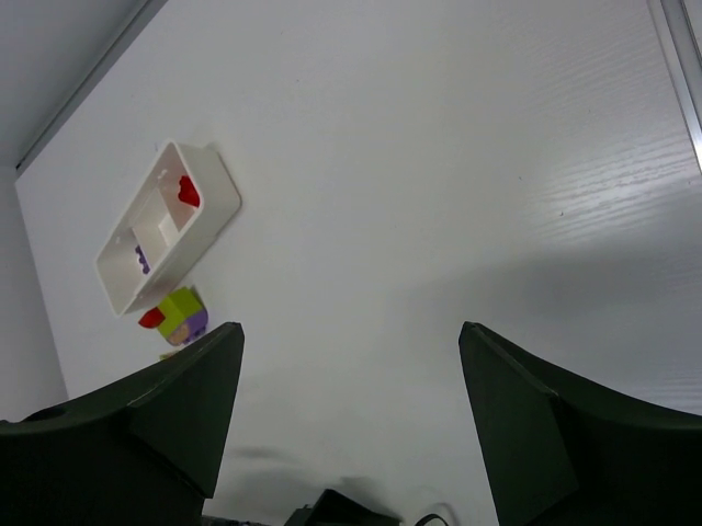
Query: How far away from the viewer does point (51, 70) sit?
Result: 0.696 m.
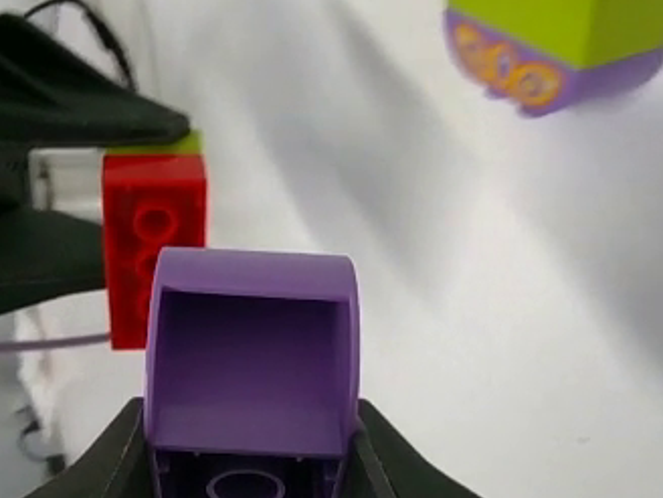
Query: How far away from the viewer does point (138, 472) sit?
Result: 0.108 m.
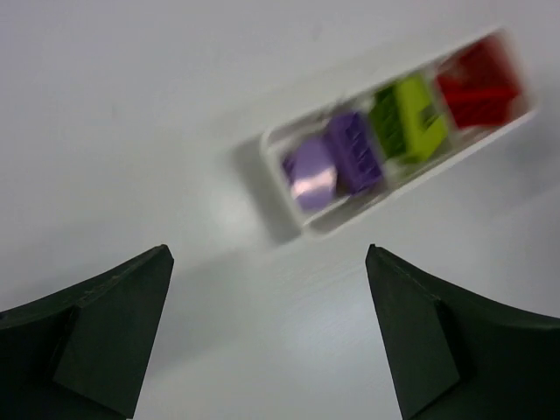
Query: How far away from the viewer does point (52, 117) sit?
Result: 0.262 m.
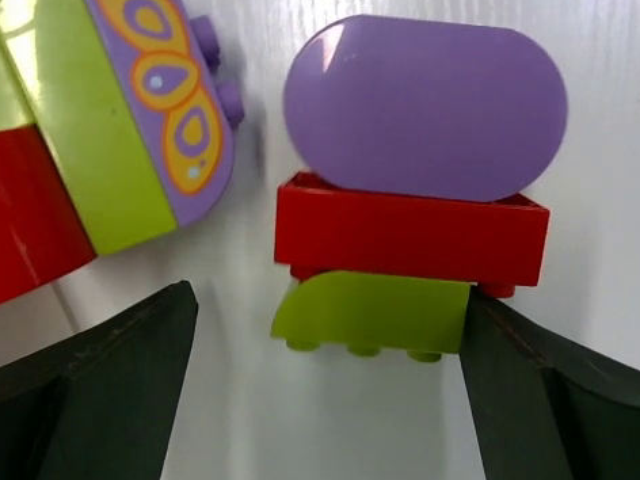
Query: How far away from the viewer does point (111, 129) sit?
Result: 0.118 m.
